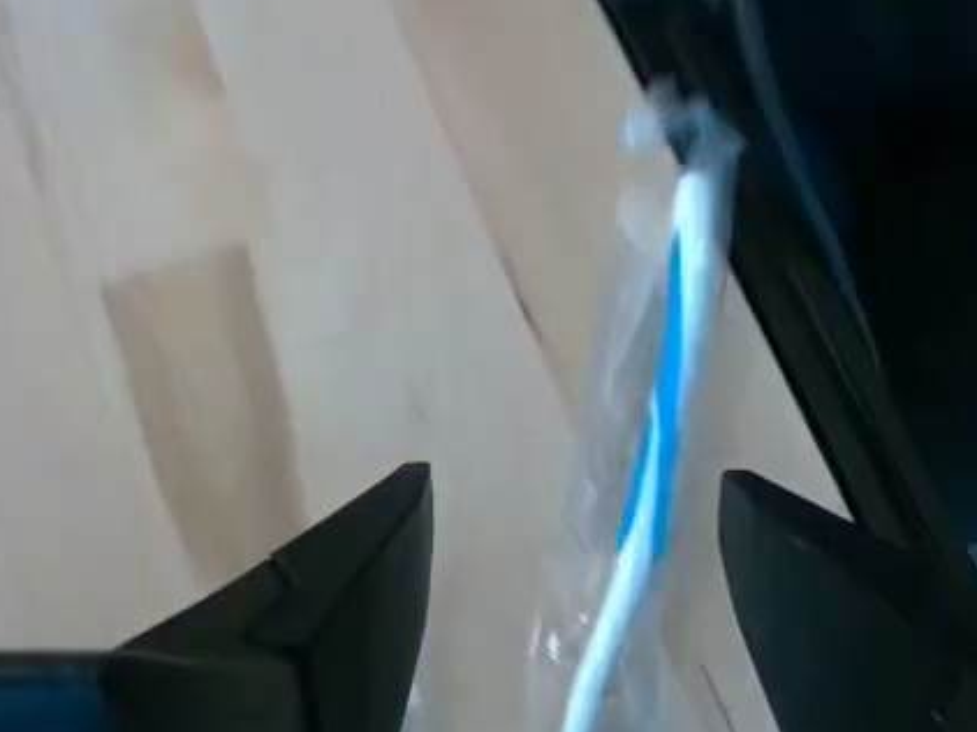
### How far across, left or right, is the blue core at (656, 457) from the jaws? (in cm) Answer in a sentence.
Relative to the jaws, the side-to-side position of the blue core at (656, 457) is 2.1 centimetres right.

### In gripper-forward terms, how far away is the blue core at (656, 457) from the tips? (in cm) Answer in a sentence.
The blue core at (656, 457) lies ahead of the gripper tips, along the gripper axis, by 4.9 centimetres.

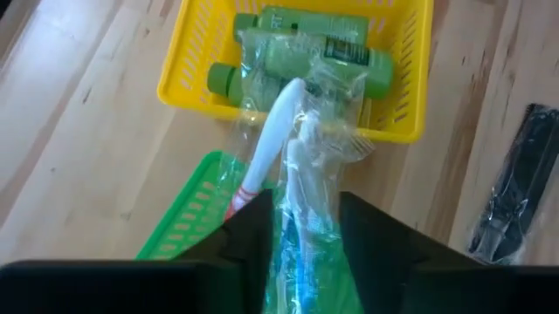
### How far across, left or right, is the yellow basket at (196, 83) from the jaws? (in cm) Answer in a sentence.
Relative to the jaws, the side-to-side position of the yellow basket at (196, 83) is 6.8 centimetres left.

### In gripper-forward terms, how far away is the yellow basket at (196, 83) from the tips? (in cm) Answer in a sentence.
The yellow basket at (196, 83) lies ahead of the gripper tips, along the gripper axis, by 10.1 centimetres.

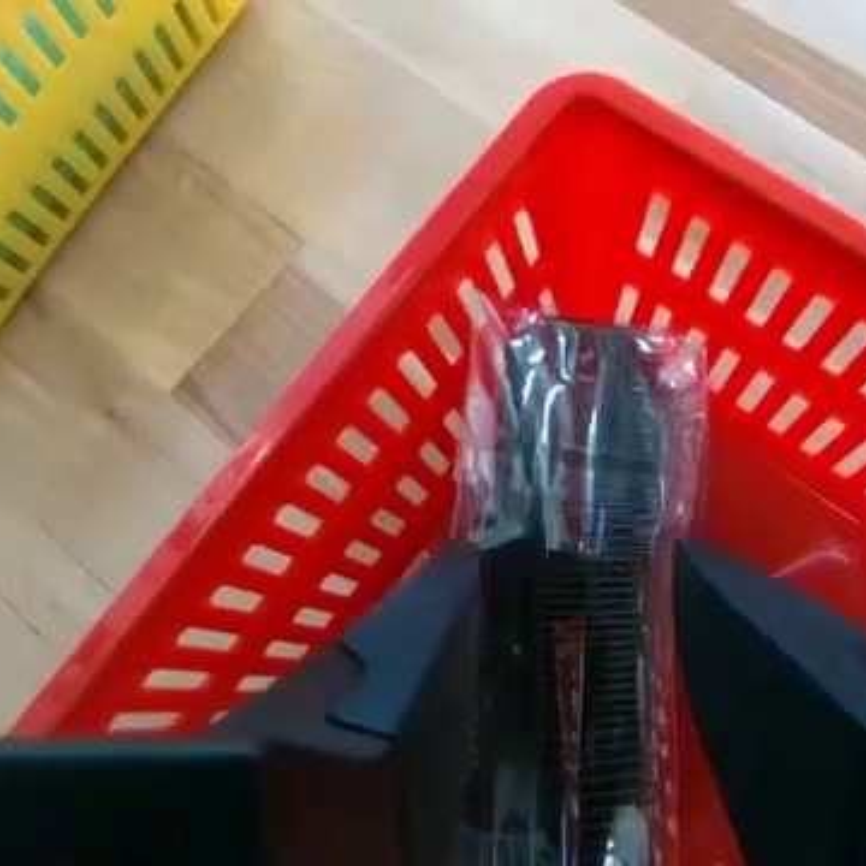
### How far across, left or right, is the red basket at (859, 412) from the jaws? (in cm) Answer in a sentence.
Relative to the jaws, the side-to-side position of the red basket at (859, 412) is 4.4 centimetres right.

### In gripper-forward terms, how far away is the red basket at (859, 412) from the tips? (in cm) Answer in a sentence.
The red basket at (859, 412) lies ahead of the gripper tips, along the gripper axis, by 2.2 centimetres.

